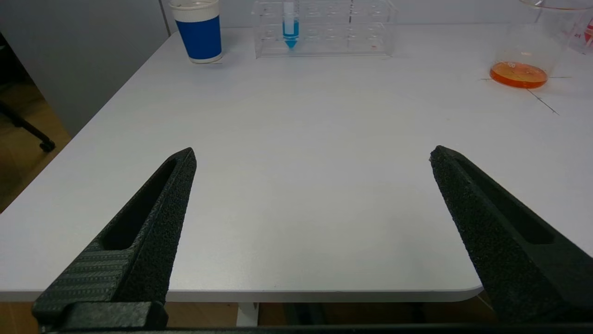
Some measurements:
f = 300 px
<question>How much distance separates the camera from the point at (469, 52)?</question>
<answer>0.514 meters</answer>
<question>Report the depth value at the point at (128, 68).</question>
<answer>0.823 meters</answer>
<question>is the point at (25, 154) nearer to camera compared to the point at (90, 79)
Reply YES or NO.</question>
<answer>NO</answer>
